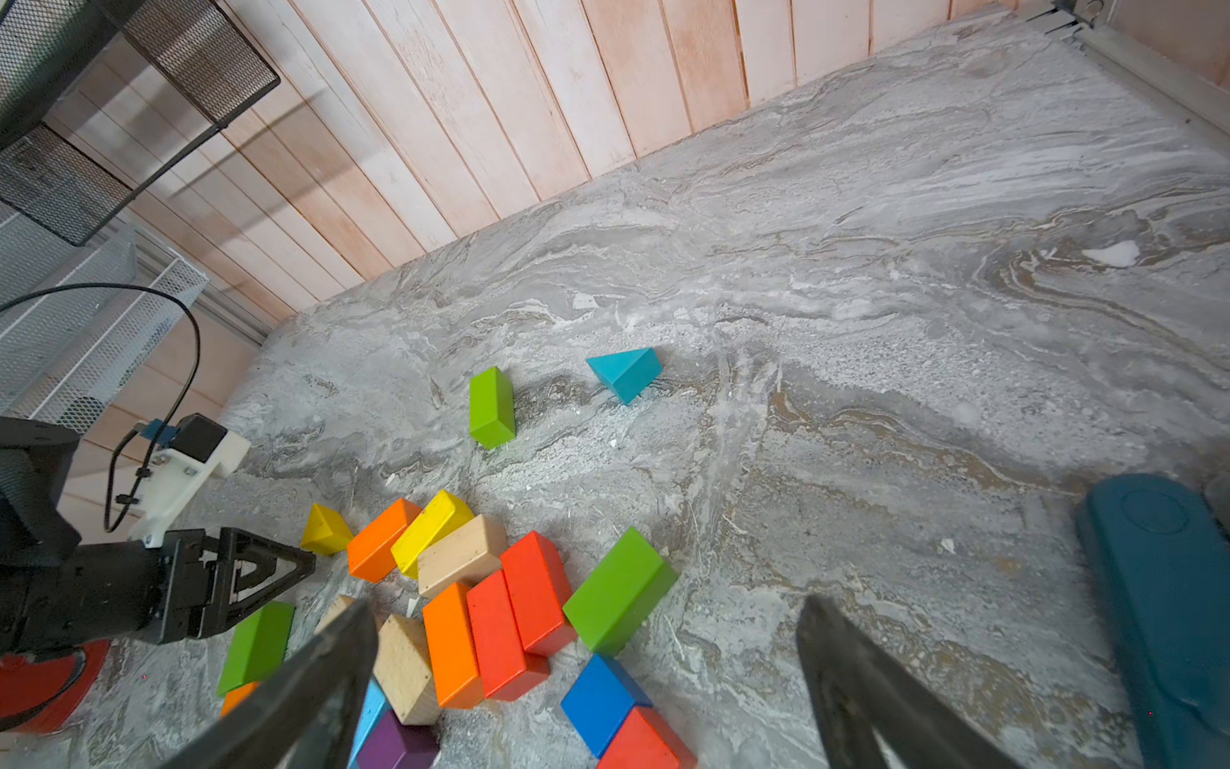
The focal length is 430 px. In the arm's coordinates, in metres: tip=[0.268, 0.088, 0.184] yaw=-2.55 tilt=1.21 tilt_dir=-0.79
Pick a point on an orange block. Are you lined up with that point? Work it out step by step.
Orange block: at (446, 615)
Where the gripper would land if it went straight down: (750, 704)
Gap right in the image ≈ -0.177 m
Gap up in the image ≈ 0.048 m
Image right, in the arm's axes = (cos(yaw), sin(yaw)) = (cos(-2.55), sin(-2.55)) = (-0.830, -0.558)
Image up, in the arm's axes = (-sin(yaw), cos(yaw)) = (0.558, -0.830)
Move = gap right × image right + gap up × image up = -0.177 × (-0.830, -0.558) + 0.048 × (0.558, -0.830) = (0.174, 0.059) m
Goal = tip + move = (0.268, 0.088) + (0.174, 0.059) = (0.442, 0.147) m
Distance to move = √(0.174² + 0.059²) = 0.184 m
Lined up (within 0.02 m)? 0.184 ≥ 0.02, so no
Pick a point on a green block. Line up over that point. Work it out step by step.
Green block: at (608, 607)
Where the gripper would land if it went straight down: (750, 704)
Gap right in the image ≈ -0.061 m
Gap up in the image ≈ 0.041 m
Image right, in the arm's axes = (cos(yaw), sin(yaw)) = (cos(-2.55), sin(-2.55)) = (-0.830, -0.558)
Image up, in the arm's axes = (-sin(yaw), cos(yaw)) = (0.558, -0.830)
Move = gap right × image right + gap up × image up = -0.061 × (-0.830, -0.558) + 0.041 × (0.558, -0.830) = (0.074, 0.000) m
Goal = tip + move = (0.268, 0.088) + (0.074, 0.000) = (0.342, 0.088) m
Distance to move = √(0.074² + 0.000²) = 0.074 m
Lined up to begin with (within 0.02 m)? 0.074 ≥ 0.02, so no
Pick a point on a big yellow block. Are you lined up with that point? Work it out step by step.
Big yellow block: at (446, 514)
Where the gripper would land if it went straight down: (750, 704)
Gap right in the image ≈ -0.197 m
Gap up in the image ≈ 0.117 m
Image right, in the arm's axes = (cos(yaw), sin(yaw)) = (cos(-2.55), sin(-2.55)) = (-0.830, -0.558)
Image up, in the arm's axes = (-sin(yaw), cos(yaw)) = (0.558, -0.830)
Move = gap right × image right + gap up × image up = -0.197 × (-0.830, -0.558) + 0.117 × (0.558, -0.830) = (0.229, 0.013) m
Goal = tip + move = (0.268, 0.088) + (0.229, 0.013) = (0.497, 0.101) m
Distance to move = √(0.229² + 0.013²) = 0.229 m
Lined up (within 0.02 m)? 0.229 ≥ 0.02, so no
